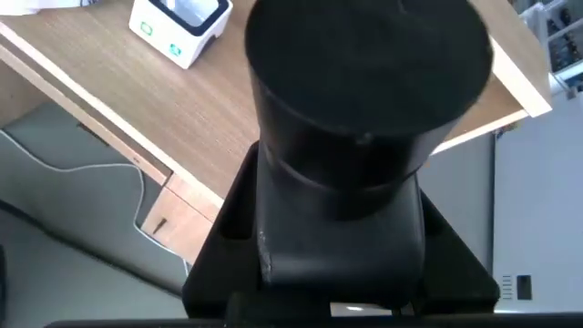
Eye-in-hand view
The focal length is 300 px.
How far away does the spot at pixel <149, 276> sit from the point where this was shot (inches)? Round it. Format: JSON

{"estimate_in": 37}

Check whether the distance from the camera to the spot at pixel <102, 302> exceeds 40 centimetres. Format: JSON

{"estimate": true}

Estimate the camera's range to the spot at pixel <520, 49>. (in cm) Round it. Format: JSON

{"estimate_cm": 46}

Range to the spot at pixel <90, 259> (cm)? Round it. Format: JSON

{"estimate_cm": 87}

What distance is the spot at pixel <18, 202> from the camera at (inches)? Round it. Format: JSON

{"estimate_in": 33}

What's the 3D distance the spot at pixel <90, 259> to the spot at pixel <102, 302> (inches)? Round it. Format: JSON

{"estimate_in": 5}

